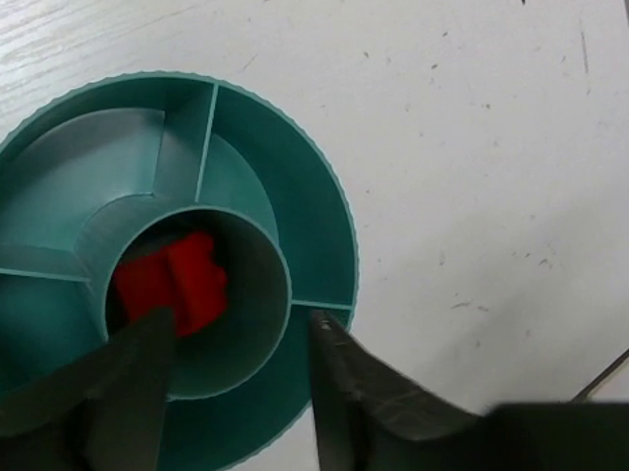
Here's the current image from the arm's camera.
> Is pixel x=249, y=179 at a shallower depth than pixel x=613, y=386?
yes
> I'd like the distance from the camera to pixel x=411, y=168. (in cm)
35.0 cm
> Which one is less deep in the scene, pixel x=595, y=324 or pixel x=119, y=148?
pixel x=119, y=148
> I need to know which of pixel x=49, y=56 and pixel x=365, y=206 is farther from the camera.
pixel x=365, y=206
